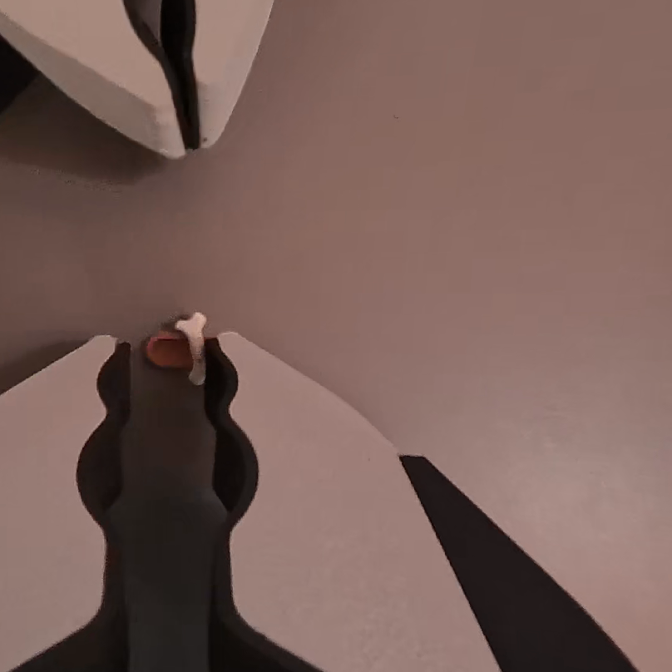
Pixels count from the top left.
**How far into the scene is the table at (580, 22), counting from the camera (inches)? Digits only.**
7.1

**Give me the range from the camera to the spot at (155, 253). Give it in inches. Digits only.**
5.9

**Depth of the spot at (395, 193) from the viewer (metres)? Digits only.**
0.164

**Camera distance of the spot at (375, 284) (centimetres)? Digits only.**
15.9

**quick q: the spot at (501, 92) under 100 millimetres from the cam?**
No

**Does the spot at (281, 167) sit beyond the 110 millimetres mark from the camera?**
Yes

